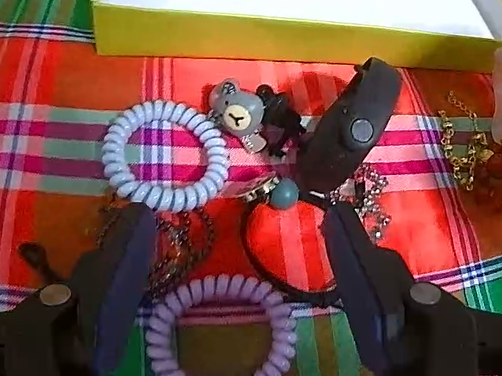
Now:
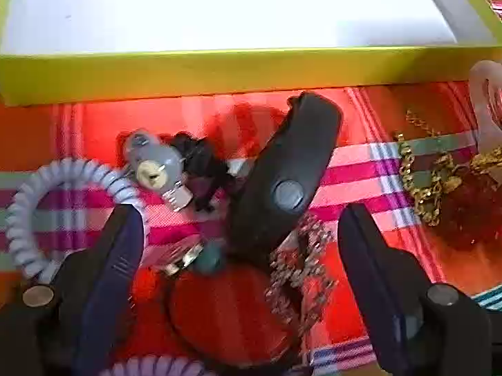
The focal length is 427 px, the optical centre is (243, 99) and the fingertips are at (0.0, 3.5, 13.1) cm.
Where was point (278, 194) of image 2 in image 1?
[353, 130]
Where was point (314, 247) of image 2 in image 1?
[370, 191]
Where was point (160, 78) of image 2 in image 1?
[244, 40]
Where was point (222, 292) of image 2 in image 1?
[291, 222]
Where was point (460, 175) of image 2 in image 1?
[492, 149]
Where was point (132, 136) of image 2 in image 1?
[220, 85]
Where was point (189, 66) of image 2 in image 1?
[270, 30]
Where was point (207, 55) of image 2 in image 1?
[286, 22]
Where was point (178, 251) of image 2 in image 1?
[255, 184]
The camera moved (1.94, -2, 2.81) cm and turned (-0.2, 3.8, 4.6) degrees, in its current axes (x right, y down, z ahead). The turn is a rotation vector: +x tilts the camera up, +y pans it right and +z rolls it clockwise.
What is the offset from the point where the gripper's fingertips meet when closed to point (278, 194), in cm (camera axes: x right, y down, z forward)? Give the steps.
Same point in image 1: (353, 130)
Lens distortion: small
Without the rotation = (353, 130) rotated by (0.2, -3.8, -4.6) degrees = (325, 120)
Disparity in y = 120 - 194 = -74 px
Pixels from centre = 120 - 99 = 21 px
Depth = (focal length · move down - pixels from centre · move ahead) / disparity = (427 · (-2) - 21 · 2.81) / (-74) = (-854 - 59.01) / (-74) = -913.01 / (-74) = 12.3 cm
Right of the camera = (x - centre x) · depth / focal length = (278 - 243) · 12.3 / 427 = 1.0 cm
Down from the camera = (y - centre y) · depth / focal length = (194 - 99) · 12.3 / 427 = 2.7 cm
From the fingertips = (right, down, depth) - fingertips = (1.0, 2.7, 12.3) - (0.0, 3.5, 13.1) = (1.0, -0.8, -0.8) cm
Would the fingertips close on that exact spot? yes
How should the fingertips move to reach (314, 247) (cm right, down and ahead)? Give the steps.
Same point in image 1: (370, 191)
Lens distortion: small
Without the rotation = (370, 191) rotated by (0.2, -3.8, -4.6) degrees = (346, 179)
Disparity in y = 179 - 247 = -68 px
Pixels from centre = 179 - 99 = 80 px
Depth = (focal length · move down - pixels from centre · move ahead) / disparity = (427 · (-2) - 80 · 2.81) / (-68) = (-854 - 224.8) / (-68) = -1078.8 / (-68) = 15.9 cm
Right of the camera ≈ 2.8 cm
Down from the camera ≈ 5.8 cm
From the fingertips = (right, down, depth) - fingertips = (2.8, 5.8, 15.9) - (0.0, 3.5, 13.1) = (2.8, 2.3, 2.8) cm
Would the fingertips close on that exact spot? no
